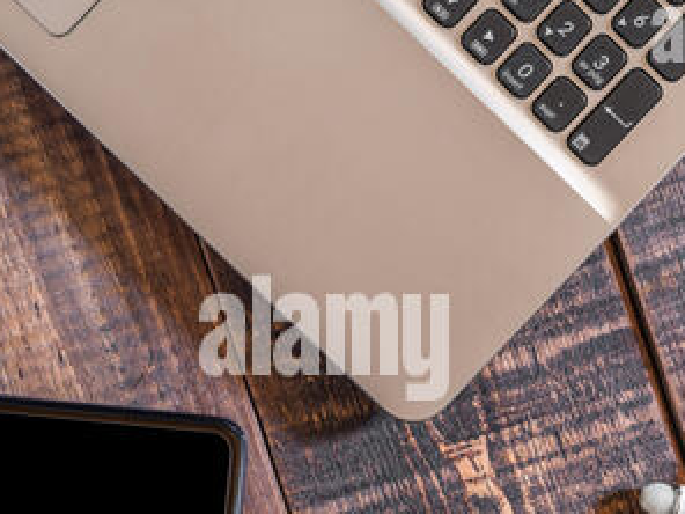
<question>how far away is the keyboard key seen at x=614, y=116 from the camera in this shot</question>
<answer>around 46.2 cm</answer>
